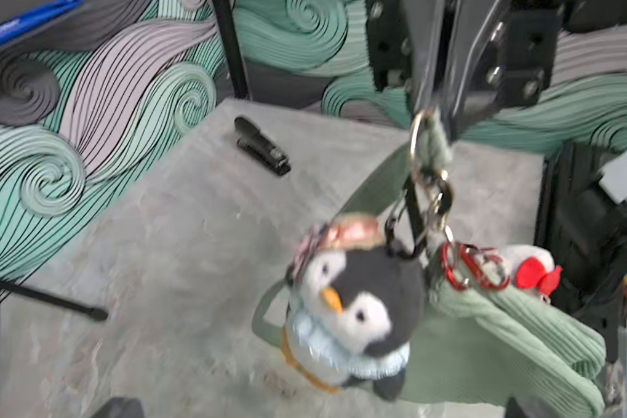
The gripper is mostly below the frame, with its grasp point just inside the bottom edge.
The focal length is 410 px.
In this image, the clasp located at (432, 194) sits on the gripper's right.
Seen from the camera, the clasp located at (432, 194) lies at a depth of eighteen centimetres.
